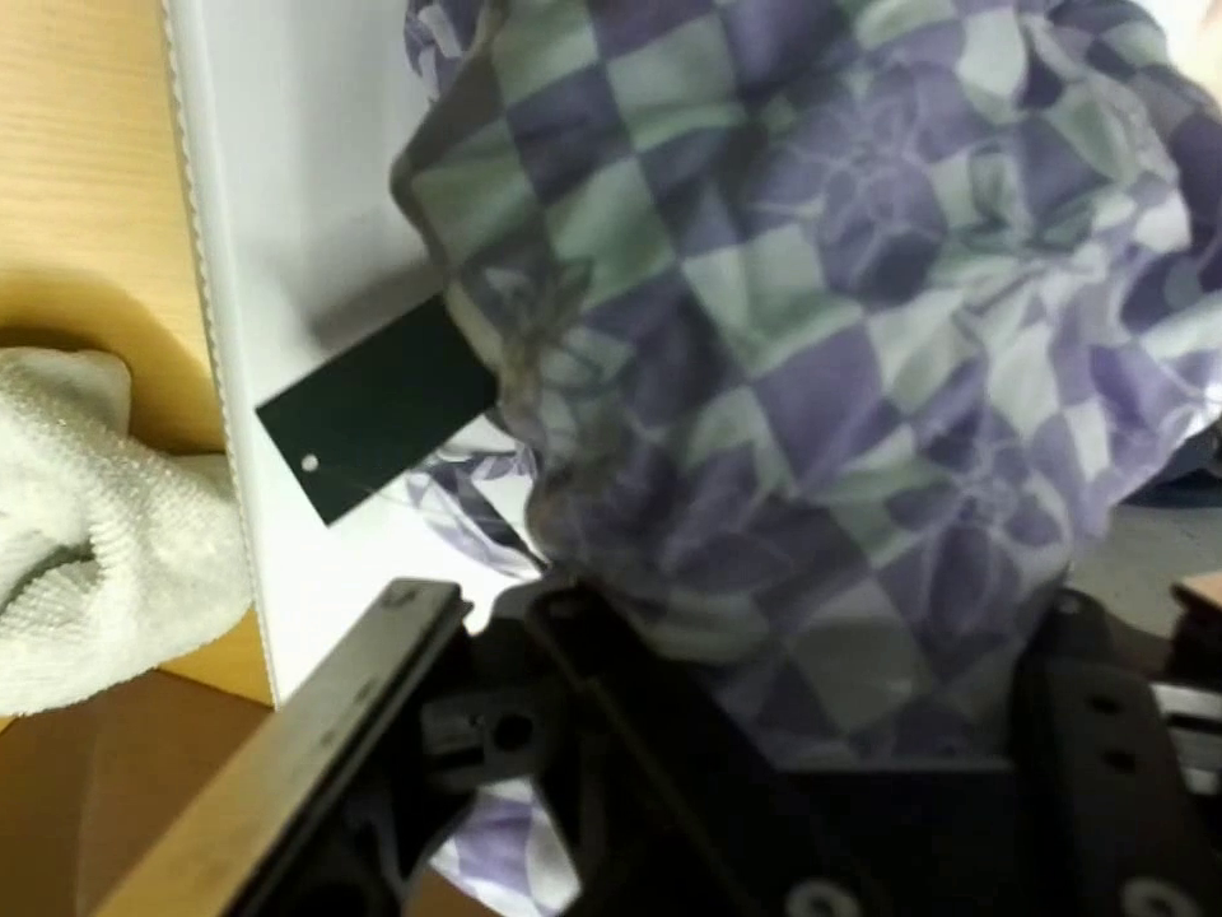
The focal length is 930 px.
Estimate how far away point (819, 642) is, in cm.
10.9
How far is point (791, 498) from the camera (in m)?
0.110
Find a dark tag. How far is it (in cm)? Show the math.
Position in the image: (378, 406)
Edges: (344, 352), (417, 461)
Size in the image = √((417 - 344)² + (461 - 352)²) = 131 px
Actual size ≈ 3.1 cm
Distance = focal length · actual size / size in the image = 930 · 3.1 / 131 = 22.0 cm
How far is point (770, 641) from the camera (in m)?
0.109
